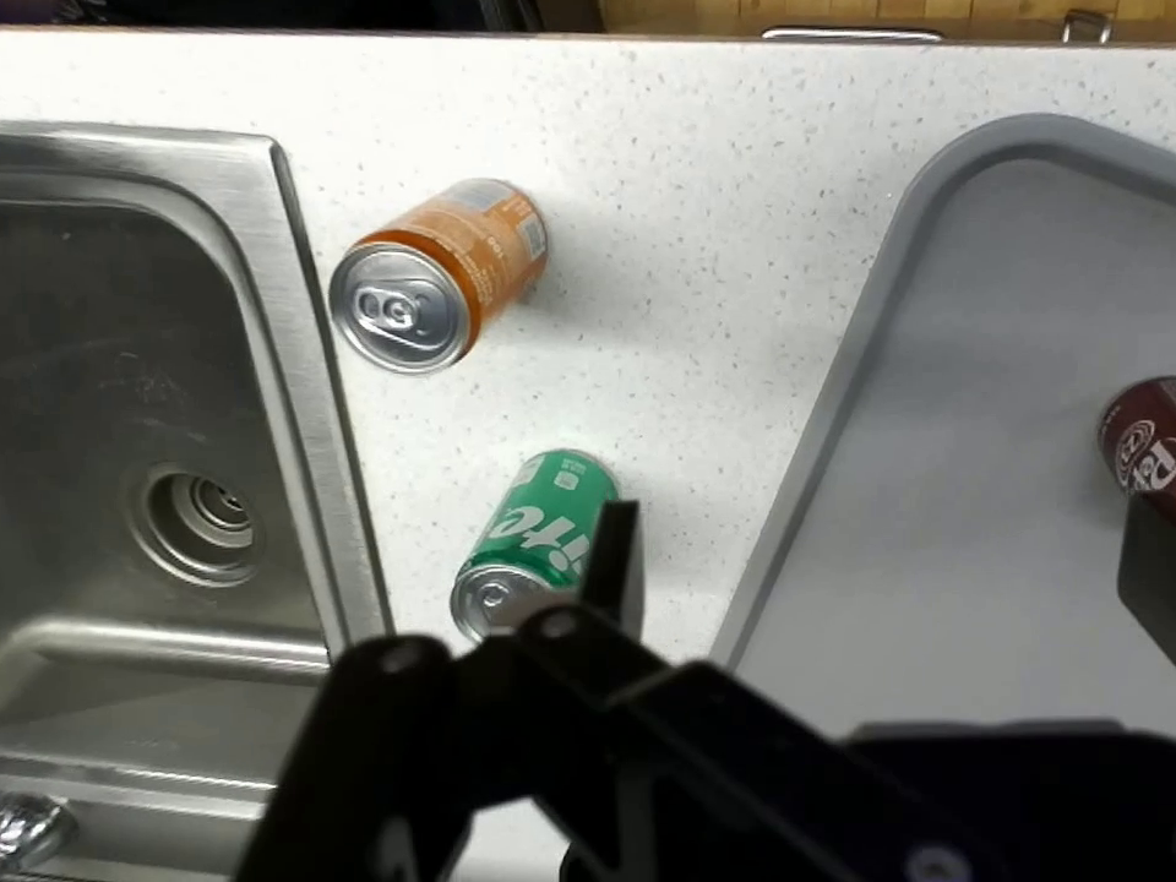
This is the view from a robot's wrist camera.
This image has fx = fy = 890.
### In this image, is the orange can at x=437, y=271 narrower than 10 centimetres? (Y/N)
Y.

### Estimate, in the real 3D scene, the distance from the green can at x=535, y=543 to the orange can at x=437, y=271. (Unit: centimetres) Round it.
13 centimetres.

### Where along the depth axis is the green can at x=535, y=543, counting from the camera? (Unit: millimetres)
399 millimetres.

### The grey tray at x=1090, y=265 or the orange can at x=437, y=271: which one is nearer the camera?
The orange can.

